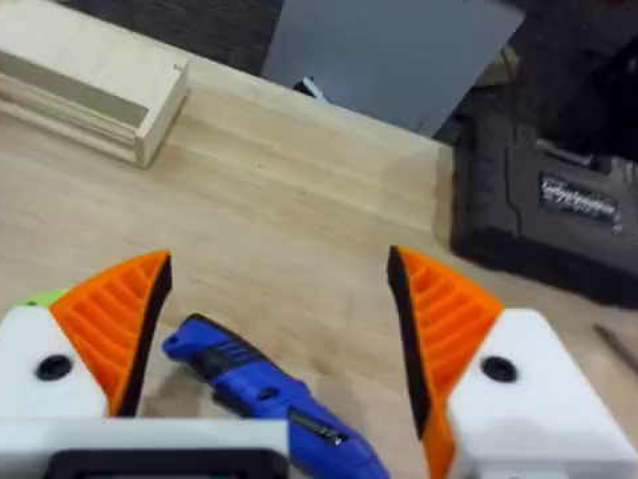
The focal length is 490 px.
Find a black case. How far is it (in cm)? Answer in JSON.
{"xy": [557, 221], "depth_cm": 48.9}
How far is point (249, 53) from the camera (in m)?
1.81
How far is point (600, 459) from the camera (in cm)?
9.6
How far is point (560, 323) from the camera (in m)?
0.51
